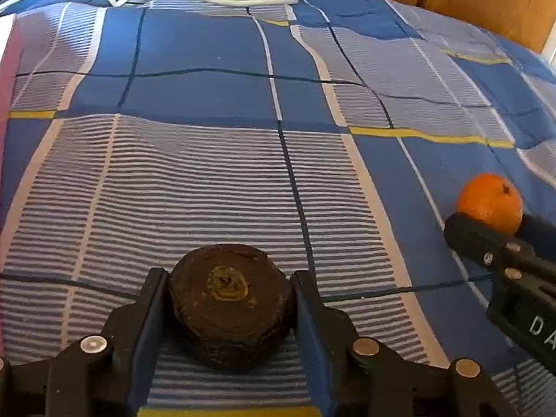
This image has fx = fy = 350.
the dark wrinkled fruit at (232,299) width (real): 0.036 meters
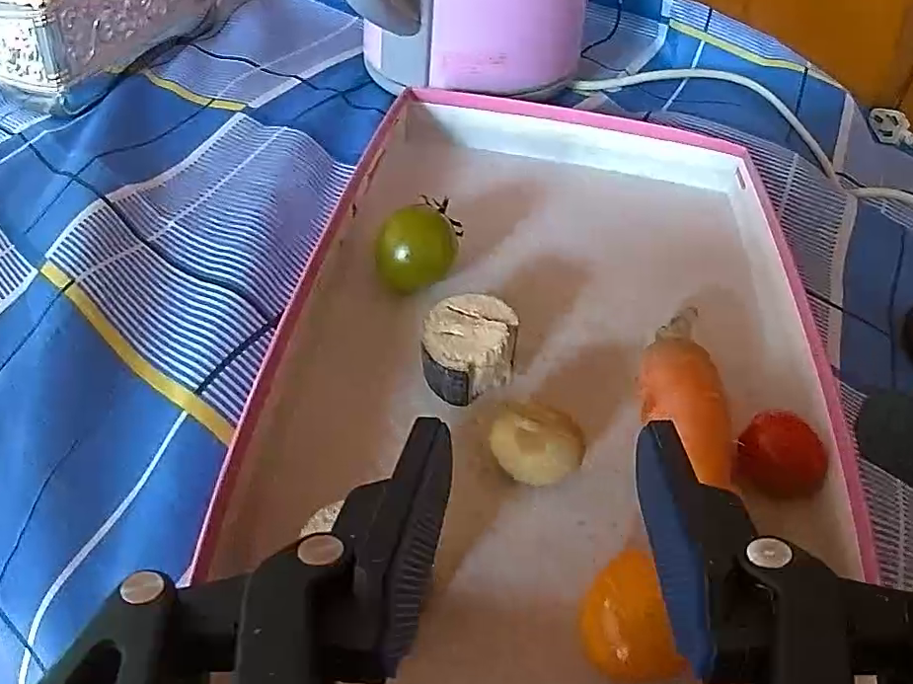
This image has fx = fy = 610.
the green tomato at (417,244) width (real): 0.034 meters
